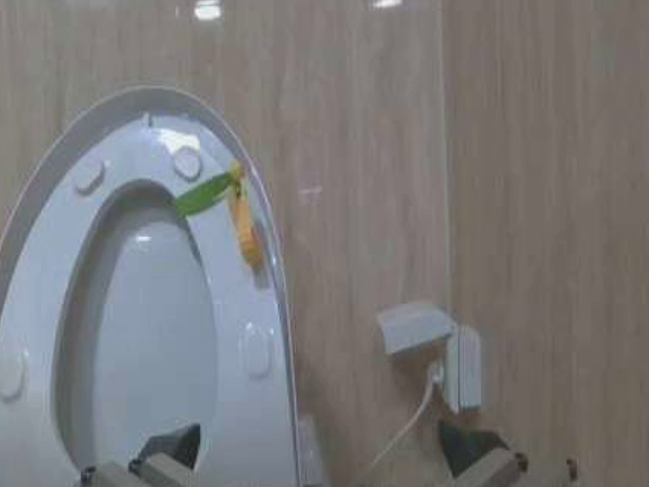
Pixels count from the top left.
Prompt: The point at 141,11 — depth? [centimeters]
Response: 89.2

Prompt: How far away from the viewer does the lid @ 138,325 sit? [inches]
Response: 24.8

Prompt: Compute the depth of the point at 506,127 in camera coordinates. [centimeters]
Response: 67.0

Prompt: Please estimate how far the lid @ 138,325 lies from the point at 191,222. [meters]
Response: 0.126

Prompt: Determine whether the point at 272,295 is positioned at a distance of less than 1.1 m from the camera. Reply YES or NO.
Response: YES

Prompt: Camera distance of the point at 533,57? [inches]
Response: 23.2

